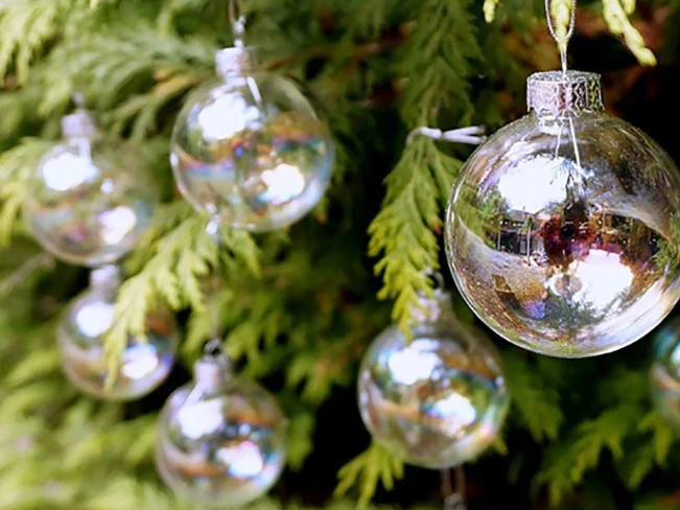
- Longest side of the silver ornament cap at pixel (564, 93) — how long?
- About 0.7 inches.
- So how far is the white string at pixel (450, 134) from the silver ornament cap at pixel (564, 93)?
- About 4.8 inches.
